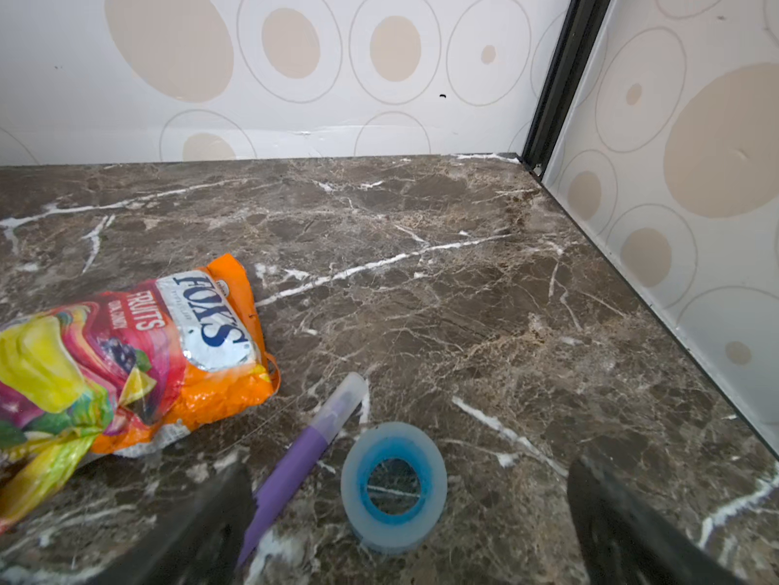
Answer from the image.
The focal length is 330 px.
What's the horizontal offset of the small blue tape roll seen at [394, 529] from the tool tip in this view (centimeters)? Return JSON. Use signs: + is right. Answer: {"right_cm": -0.8}
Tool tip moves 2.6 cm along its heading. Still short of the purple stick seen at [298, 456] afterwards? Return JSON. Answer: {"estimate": true}
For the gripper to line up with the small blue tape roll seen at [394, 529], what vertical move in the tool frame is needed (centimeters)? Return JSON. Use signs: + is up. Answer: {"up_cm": -6.0}
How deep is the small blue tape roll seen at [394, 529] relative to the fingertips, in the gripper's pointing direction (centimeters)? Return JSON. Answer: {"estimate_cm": 2.0}
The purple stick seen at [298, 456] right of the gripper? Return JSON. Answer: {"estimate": false}
